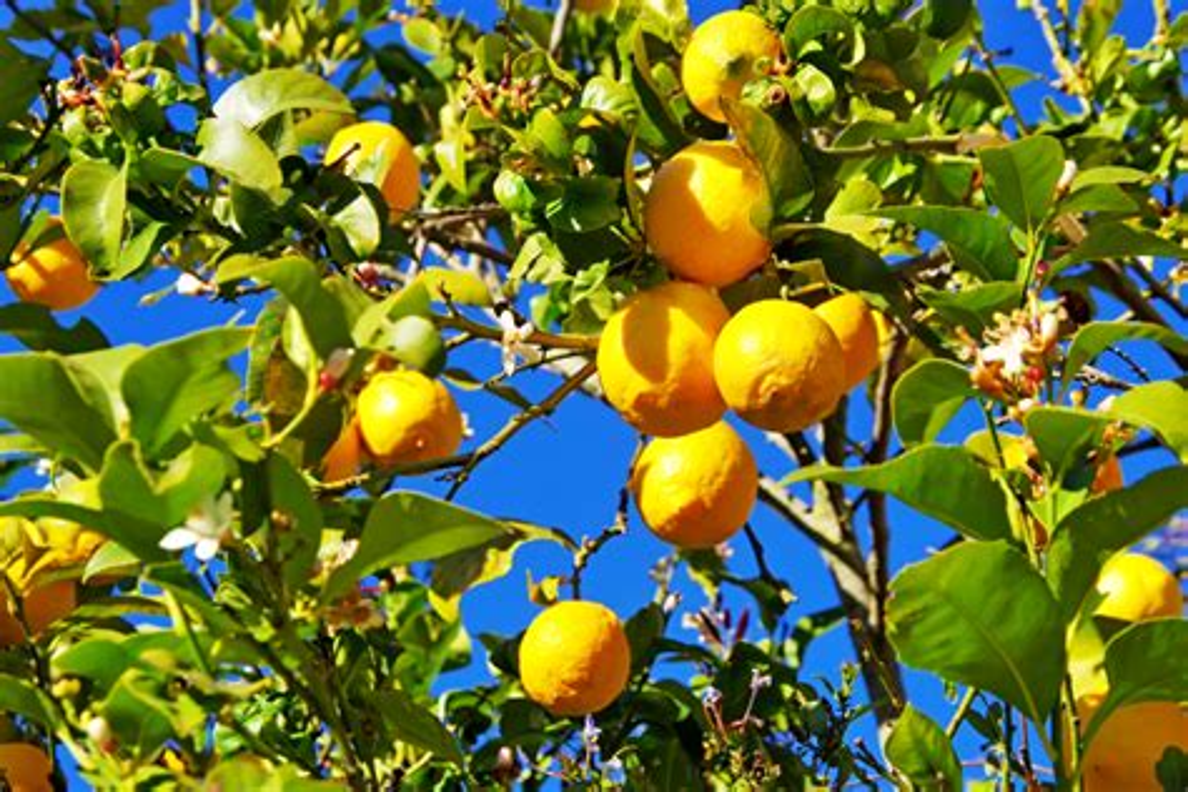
Input: Work out how long the green leaf at (x=931, y=487) is. Use m.
Output: It measures roughly 0.09 m.
Input: Work out how long the white blossom at (x=204, y=527) is. Use m.
Output: It measures roughly 0.03 m.
Input: Work out how long the cluster of lemon at (x=700, y=364) is. Use m.
Output: It measures roughly 0.34 m.
Input: Is the ripe lemon at (x=665, y=359) small enough across to fit a 0.08 m opening? Write 1 for yes and 0 for no.
Output: 1
Input: Jaw opening for the cluster of lemon at (x=700, y=364)? Use m.
Output: Best guess: 0.12 m.
Input: Of the two, the thin twig at (x=520, y=424) and the green leaf at (x=931, y=487), which one is farther back?
Output: Farther: the thin twig
Input: How much distance separates the camera from the cluster of lemon at (x=700, y=364)? Use m.
Output: Close to 1.30 m.
